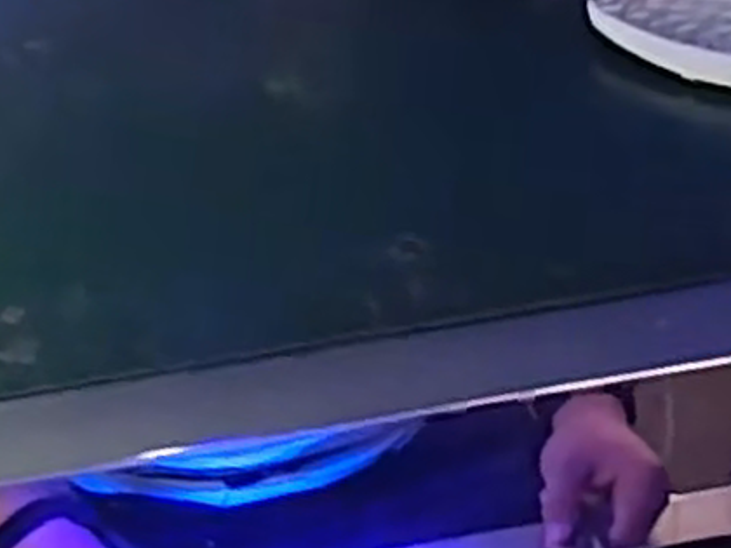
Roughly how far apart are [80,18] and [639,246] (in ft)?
1.415

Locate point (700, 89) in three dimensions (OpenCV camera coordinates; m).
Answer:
(0.159, -0.087, 0.596)

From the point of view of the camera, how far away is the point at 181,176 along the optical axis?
0.597 metres

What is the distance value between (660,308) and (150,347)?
0.630 ft

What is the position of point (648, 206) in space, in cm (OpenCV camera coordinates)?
(11.8, -2.9, 52.9)

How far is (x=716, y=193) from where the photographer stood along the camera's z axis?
1.740 ft

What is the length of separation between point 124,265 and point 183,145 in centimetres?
11.4

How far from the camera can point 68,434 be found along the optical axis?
0.443 m

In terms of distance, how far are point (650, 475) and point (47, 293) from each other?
1.364 ft

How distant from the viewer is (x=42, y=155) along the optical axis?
2.034 feet

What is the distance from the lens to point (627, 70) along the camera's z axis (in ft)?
2.045

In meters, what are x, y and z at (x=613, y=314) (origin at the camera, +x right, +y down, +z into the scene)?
(0.093, 0.015, 0.473)

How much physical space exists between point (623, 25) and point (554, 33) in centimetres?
3.8

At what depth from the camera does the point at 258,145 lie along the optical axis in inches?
24.45

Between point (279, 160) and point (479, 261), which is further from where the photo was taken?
point (279, 160)

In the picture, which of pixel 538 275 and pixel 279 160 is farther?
pixel 279 160

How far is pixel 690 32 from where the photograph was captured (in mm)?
645

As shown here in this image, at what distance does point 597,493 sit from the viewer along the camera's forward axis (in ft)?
2.567

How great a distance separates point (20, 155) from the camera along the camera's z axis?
2.047 feet

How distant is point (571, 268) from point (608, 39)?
0.190m
